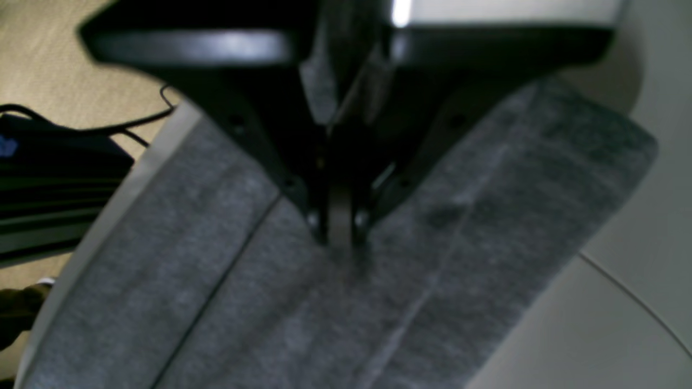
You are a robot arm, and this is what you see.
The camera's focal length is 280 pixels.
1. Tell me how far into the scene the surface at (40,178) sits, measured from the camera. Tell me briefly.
Depth: 21.9 cm.
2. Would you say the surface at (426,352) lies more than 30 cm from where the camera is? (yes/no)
no
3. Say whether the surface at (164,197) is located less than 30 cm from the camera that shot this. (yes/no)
yes
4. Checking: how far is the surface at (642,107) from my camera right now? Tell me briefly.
Roughly 11.4 cm from the viewpoint.
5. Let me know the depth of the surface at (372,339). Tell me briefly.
Roughly 11.8 cm.
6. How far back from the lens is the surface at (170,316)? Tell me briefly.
Looks like 13.3 cm.
